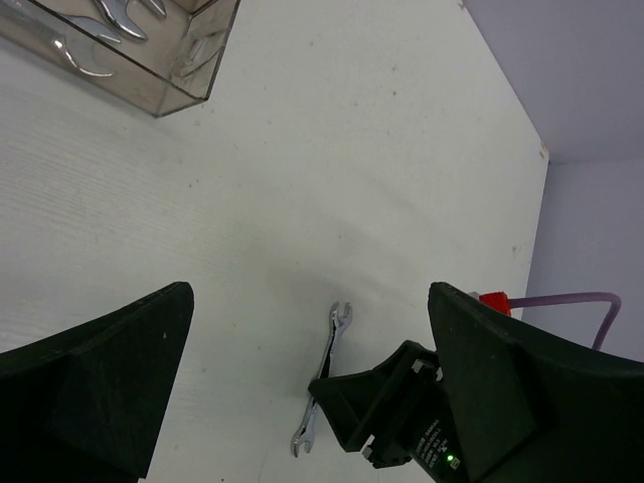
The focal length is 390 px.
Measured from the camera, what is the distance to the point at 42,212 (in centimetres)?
22.1

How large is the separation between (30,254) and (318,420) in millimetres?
285

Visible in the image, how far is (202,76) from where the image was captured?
222mm

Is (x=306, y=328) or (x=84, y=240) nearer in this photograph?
(x=84, y=240)

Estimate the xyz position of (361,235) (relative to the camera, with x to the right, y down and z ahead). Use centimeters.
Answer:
(3.9, -1.1, 41.7)

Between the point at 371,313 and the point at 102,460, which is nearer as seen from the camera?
the point at 102,460

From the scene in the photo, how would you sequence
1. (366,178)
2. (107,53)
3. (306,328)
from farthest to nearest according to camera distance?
(366,178), (306,328), (107,53)

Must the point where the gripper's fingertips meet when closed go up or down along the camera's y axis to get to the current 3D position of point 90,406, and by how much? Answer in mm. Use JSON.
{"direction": "down", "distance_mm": 19}

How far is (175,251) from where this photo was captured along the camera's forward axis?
277 mm

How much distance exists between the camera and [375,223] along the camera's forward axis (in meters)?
0.432

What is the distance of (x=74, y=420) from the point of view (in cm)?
8.1

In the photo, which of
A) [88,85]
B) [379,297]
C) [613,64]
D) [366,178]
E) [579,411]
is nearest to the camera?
[579,411]

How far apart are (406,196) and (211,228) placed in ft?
0.842

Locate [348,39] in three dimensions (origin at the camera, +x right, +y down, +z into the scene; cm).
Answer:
(2.4, -20.5, 38.7)

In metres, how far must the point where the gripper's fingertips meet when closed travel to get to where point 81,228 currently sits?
0.167

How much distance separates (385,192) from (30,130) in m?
0.323

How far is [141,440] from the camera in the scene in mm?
109

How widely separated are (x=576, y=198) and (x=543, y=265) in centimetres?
15.9

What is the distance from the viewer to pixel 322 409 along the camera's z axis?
0.354 m

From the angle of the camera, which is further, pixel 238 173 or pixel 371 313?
pixel 371 313

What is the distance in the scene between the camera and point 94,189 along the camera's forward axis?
0.239m

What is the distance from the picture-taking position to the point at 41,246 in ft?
0.727

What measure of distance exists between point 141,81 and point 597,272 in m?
0.847

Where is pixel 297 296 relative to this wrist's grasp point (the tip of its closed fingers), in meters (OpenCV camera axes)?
(-0.019, 0.029, 0.209)

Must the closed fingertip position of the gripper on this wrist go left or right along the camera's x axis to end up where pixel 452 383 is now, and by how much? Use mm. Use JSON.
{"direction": "right", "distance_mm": 46}

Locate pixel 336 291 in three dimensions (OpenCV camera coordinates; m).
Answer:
(0.012, 0.045, 0.394)

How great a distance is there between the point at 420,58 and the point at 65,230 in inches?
16.73
